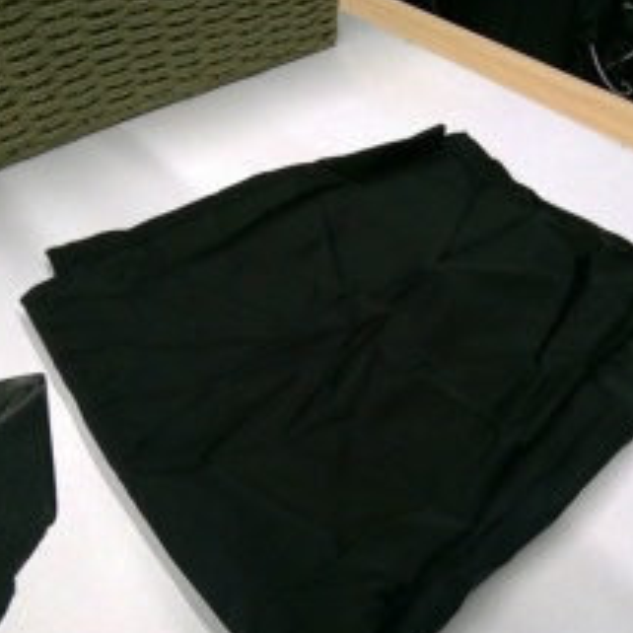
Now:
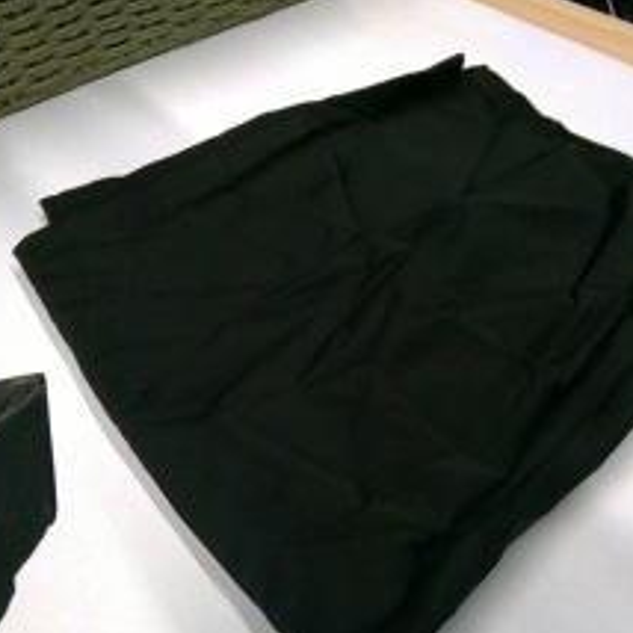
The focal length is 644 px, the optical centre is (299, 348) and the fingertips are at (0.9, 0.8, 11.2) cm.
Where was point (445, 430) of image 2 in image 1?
[416, 484]
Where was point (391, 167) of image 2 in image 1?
[375, 230]
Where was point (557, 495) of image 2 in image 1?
[515, 547]
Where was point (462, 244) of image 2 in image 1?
[438, 307]
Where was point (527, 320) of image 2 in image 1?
[494, 382]
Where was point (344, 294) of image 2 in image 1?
[328, 352]
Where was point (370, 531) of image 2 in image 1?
[345, 579]
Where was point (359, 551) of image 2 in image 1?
[334, 598]
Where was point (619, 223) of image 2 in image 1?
[581, 293]
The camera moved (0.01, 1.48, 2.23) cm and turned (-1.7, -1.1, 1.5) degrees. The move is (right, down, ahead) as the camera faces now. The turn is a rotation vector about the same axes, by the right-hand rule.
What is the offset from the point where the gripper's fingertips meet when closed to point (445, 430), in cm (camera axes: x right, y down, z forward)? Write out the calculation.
Match in image 1: (416, 484)
Lens distortion: small
Without the rotation = (416, 484) rotated by (1.7, 1.1, -1.5) degrees = (431, 461)
Disparity in y = 461 − 430 = 31 px
Pixels from centre = 461 − 348 = 113 px
Depth = (focal length × move down − pixels from centre × move ahead) ÷ disparity = (644 × 1.48 − 113 × 2.23) ÷ 31 = (953.12 − 251.99) ÷ 31 = 701.13 ÷ 31 = 22.6 cm
Right of the camera = (x − centre x) × depth ÷ focal length = (445 − 299) × 22.6 ÷ 644 = 5.1 cm
Down from the camera = (y − centre y) × depth ÷ focal length = (430 − 348) × 22.6 ÷ 644 = 2.9 cm
Offset = (right, down, depth) − fingertips = (5.1, 2.9, 22.6) − (0.9, 0.8, 11.2) = (4.2, 2.1, 11.4) cm
Between the fingers? no
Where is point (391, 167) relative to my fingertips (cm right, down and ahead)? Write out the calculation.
Match in image 1: (375, 230)
Lens distortion: small
Without the rotation = (375, 230) rotated by (1.7, 1.1, -1.5) degrees = (385, 208)
Disparity in y = 208 − 167 = 41 px
Pixels from centre = 208 − 348 = -140 px
Depth = (focal length × move down − pixels from centre × move ahead) ÷ disparity = (644 × 1.48 − (-140) × 2.23) ÷ 41 = (953.12 − (-312.2)) ÷ 41 = 1265.32 ÷ 41 = 30.9 cm
Right of the camera = (x − centre x) × depth ÷ focal length = (391 − 299) × 30.9 ÷ 644 = 4.4 cm
Down from the camera = (y − centre y) × depth ÷ focal length = (167 − 348) × 30.9 ÷ 644 = -8.7 cm
Offset = (right, down, depth) − fingertips = (4.4, -8.7, 30.9) − (0.9, 0.8, 11.2) = (3.5, -9.5, 19.7) cm
Between the fingers? no
